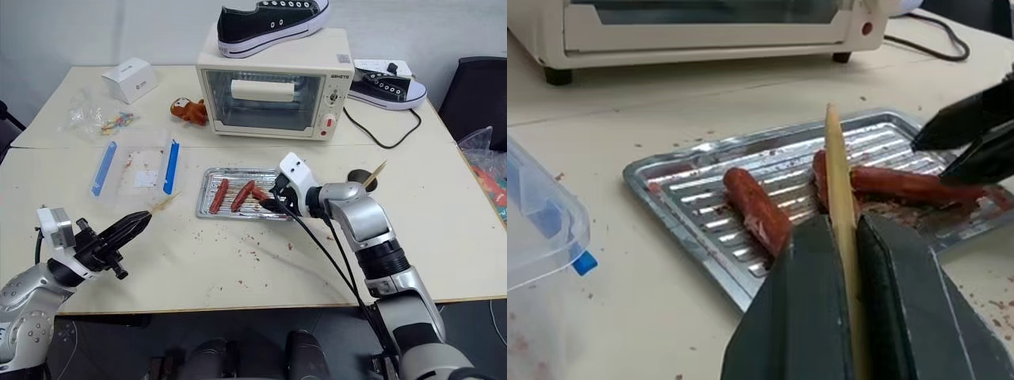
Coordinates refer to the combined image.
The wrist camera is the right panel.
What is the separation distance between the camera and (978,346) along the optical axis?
0.06 meters

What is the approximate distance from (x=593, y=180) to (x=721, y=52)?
17.3cm

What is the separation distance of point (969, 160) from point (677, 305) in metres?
0.18

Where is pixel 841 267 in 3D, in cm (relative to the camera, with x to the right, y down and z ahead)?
(1.1, 1.1, 7.5)

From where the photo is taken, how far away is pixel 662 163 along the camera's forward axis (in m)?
0.31

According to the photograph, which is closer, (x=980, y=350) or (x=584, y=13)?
(x=980, y=350)

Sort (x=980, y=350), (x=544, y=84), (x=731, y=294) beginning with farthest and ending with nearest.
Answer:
(x=544, y=84), (x=731, y=294), (x=980, y=350)

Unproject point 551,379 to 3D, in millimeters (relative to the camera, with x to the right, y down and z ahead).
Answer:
(-69, 63, 183)

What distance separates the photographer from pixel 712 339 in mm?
209

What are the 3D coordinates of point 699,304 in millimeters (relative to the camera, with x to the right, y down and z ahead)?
(-25, 47, 226)

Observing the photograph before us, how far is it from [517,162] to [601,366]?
0.249 ft

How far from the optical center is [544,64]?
380 mm

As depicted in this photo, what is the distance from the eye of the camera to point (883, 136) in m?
0.40

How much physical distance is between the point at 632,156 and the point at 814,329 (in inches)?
10.86

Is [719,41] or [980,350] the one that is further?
[719,41]

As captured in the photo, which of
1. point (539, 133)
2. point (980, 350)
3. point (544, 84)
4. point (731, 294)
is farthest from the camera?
point (544, 84)

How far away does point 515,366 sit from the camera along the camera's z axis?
18.2 cm

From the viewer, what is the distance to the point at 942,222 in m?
0.31

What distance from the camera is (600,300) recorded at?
22.1 cm

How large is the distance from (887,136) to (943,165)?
0.05 m

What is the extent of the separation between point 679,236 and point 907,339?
200mm

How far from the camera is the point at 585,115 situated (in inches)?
14.24

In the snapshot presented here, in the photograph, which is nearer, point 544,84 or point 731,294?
point 731,294
